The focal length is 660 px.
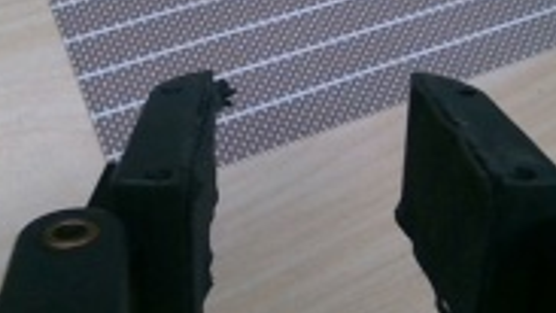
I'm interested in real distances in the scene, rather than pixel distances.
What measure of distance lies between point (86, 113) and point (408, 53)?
9.4 cm

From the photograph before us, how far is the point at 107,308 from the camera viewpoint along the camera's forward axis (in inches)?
2.39

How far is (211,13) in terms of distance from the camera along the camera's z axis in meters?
0.19

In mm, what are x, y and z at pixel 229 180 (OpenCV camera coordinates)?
(-13, 6, 171)

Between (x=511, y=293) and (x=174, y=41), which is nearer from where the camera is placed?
(x=511, y=293)

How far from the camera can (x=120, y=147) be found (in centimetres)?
17.1

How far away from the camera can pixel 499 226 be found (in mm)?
76

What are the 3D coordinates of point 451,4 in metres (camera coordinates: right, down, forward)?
(0.054, -0.047, 0.203)

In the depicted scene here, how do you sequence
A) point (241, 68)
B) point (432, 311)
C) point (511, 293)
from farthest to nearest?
point (241, 68)
point (432, 311)
point (511, 293)

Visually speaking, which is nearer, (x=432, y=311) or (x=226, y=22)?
(x=432, y=311)

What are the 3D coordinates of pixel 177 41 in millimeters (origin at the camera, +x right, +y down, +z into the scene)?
(-29, -33, 186)

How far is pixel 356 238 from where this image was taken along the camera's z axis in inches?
6.67

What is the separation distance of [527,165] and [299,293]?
0.305 feet

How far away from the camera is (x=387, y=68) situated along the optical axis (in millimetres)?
191

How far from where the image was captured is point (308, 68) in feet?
0.61

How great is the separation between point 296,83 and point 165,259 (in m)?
0.11

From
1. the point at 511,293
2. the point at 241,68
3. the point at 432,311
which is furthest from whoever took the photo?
the point at 241,68

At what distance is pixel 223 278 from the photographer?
0.16 m

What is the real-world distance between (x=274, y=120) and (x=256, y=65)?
0.02 m

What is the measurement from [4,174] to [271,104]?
72 millimetres

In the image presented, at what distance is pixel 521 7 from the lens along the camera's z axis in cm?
20.6
